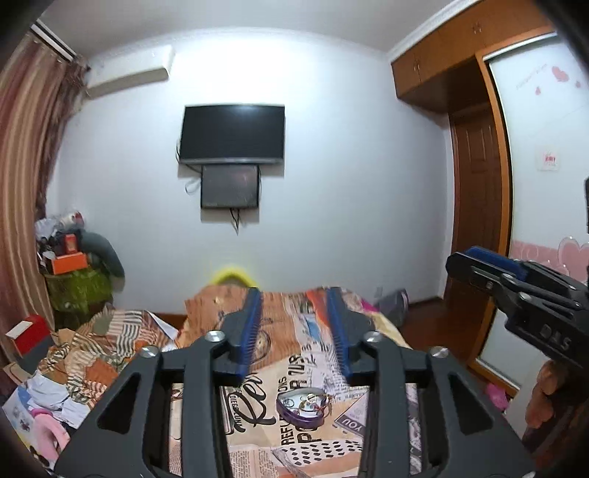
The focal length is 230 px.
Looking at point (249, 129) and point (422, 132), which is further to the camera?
point (422, 132)

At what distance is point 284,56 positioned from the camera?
1429 mm

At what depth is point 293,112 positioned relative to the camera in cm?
152.1

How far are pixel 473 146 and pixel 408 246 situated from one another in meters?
1.204

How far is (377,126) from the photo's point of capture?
1.676m

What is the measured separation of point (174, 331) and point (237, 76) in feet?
5.799

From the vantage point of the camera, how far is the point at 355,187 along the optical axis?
1698mm

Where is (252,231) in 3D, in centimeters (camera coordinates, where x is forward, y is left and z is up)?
(157.6, 29.6, 3.6)

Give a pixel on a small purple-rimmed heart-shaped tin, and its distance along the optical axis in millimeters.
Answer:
(304, 406), 348 millimeters

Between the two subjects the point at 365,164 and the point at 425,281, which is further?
the point at 425,281

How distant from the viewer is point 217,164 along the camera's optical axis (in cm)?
140.8

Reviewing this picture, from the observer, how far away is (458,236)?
1.806 metres

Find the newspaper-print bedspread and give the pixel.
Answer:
[324, 445]

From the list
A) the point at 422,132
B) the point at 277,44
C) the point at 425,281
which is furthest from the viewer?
the point at 425,281

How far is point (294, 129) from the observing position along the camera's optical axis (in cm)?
154.1

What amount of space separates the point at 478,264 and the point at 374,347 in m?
0.093

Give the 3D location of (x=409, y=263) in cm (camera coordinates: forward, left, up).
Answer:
(191.7, -107.0, -25.2)

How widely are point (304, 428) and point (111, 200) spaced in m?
1.842

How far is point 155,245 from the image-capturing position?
56.05 inches
